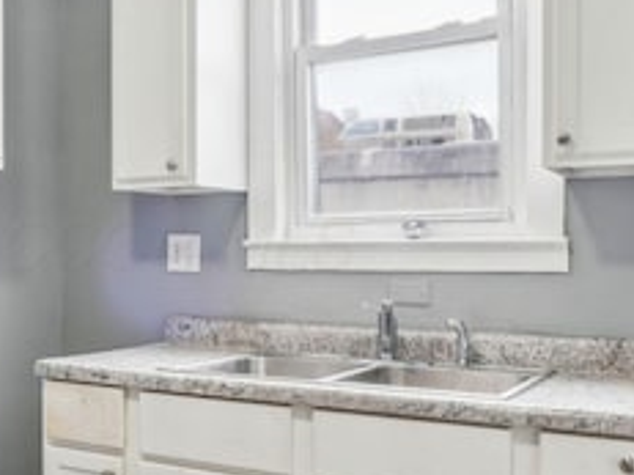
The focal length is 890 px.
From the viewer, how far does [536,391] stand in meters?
2.00

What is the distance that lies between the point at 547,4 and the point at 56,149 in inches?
70.6

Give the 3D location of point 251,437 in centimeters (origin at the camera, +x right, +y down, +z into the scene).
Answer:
(-16, 47, 206)

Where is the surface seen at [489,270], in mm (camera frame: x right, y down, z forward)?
(449, 89, 2495)

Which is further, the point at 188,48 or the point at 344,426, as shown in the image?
the point at 188,48

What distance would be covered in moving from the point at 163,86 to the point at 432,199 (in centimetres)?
86

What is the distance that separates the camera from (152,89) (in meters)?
2.63

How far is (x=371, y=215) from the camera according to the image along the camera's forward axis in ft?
8.95

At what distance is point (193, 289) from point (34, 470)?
89 cm

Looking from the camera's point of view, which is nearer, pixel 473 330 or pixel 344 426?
pixel 344 426

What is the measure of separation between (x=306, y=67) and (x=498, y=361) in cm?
106

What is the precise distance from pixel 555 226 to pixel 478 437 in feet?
2.55

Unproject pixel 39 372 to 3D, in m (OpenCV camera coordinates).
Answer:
(-0.75, 0.36, 2.30)

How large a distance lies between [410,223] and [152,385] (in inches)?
35.2

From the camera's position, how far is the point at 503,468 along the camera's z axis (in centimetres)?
183

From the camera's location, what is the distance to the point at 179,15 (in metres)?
2.60

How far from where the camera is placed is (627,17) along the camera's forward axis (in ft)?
6.78

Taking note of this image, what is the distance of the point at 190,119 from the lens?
2575mm

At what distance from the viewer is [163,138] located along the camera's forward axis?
8.58 ft

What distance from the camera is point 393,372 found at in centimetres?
244
